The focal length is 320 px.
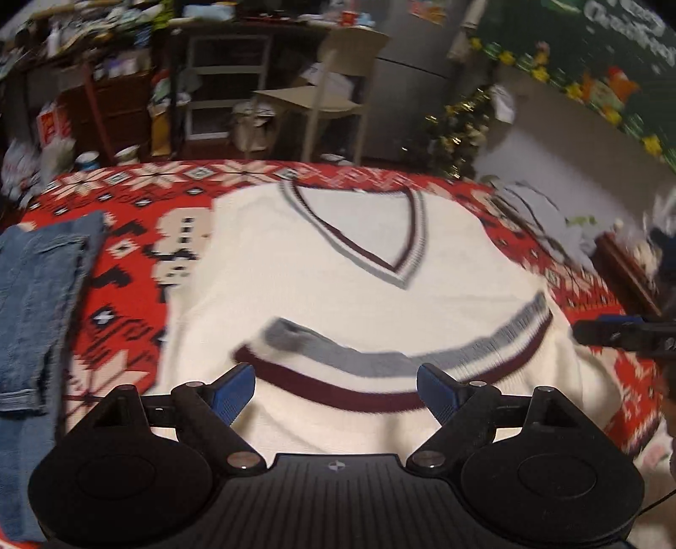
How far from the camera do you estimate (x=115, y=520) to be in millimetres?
34

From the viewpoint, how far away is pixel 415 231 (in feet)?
1.191

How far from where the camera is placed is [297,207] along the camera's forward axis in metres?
0.337

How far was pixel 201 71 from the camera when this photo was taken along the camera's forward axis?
4.036ft

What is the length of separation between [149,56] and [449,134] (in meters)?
1.569

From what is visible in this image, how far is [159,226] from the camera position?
0.288 metres

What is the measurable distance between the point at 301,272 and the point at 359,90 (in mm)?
1486

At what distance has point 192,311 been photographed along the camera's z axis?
217mm

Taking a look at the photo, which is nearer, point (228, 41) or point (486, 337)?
point (486, 337)

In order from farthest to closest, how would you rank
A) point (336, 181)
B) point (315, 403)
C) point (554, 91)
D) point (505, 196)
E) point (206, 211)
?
point (554, 91) → point (505, 196) → point (336, 181) → point (206, 211) → point (315, 403)

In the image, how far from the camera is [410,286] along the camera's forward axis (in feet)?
0.961

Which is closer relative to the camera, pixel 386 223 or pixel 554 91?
pixel 386 223

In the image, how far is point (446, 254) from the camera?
0.344 metres

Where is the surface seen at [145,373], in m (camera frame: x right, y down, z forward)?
(-0.135, 0.055, 0.187)

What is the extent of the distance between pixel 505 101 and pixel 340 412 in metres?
1.524

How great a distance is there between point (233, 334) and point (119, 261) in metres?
0.149

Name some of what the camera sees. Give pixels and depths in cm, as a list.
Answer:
- cream vest (338, 254): 30.1 cm

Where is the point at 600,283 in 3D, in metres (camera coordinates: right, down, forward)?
(0.475, -0.020, 0.422)
